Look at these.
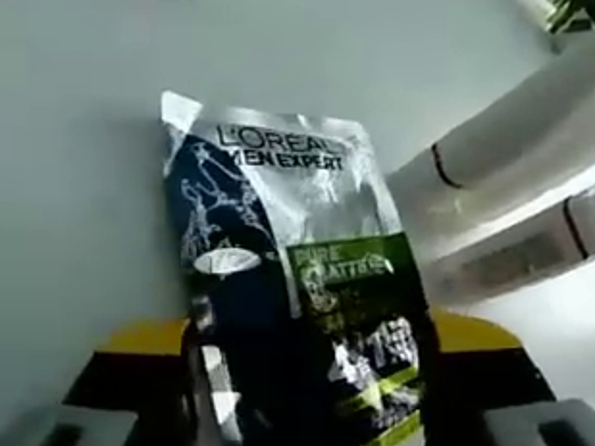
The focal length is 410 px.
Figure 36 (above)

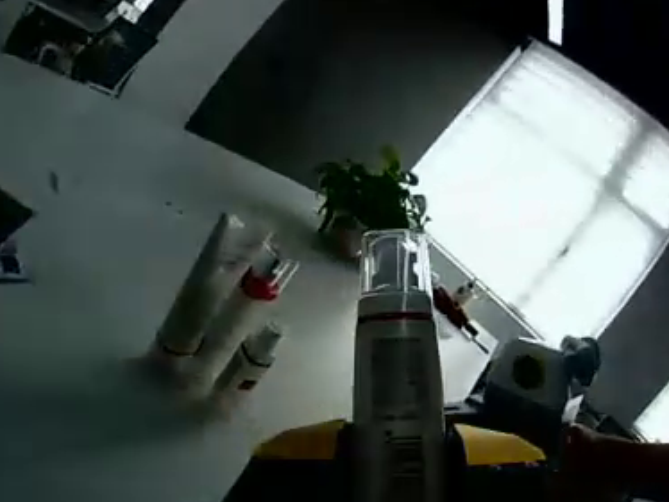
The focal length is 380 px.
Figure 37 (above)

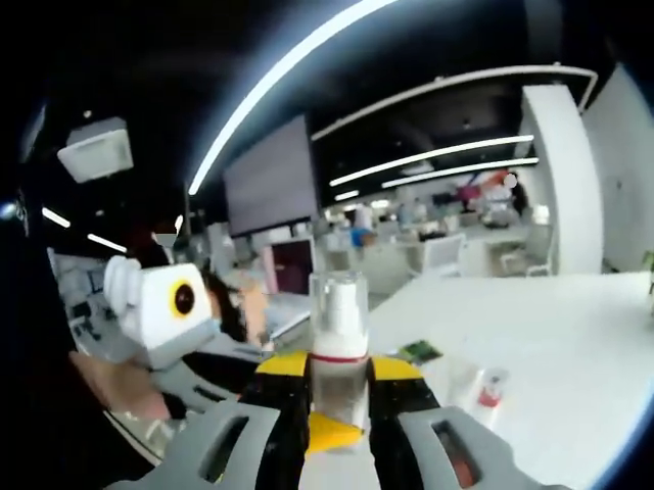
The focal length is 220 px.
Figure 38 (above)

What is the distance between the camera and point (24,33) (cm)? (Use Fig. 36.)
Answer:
12.5 centimetres from the camera.
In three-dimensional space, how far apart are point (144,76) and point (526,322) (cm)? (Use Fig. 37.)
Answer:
About 325.1 centimetres.
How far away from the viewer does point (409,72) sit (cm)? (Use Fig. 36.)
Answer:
The depth is 27.5 centimetres.
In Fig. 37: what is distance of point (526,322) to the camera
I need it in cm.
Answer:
Looks like 222.6 centimetres.
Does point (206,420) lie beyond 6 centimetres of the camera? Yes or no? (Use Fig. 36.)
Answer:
yes
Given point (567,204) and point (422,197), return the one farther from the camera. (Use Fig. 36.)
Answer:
Point (422,197) is farther.
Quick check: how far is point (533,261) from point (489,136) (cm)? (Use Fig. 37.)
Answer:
Close to 97.3 centimetres.
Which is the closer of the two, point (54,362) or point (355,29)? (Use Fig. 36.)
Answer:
Should be point (54,362).
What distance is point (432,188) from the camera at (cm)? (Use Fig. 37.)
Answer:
267.1 centimetres from the camera.
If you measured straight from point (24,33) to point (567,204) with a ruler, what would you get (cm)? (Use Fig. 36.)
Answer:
~23.9 centimetres
